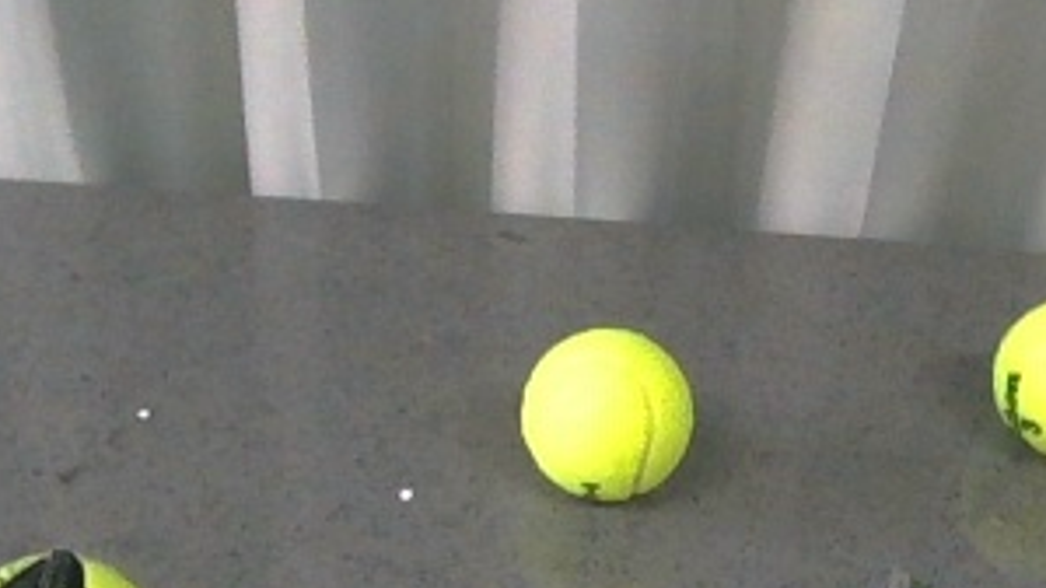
Input: Edge to edge, how wide is the lettered tennis ball at column 610, row 397, in centimetres? A rough figure will do.
Output: 7 cm.
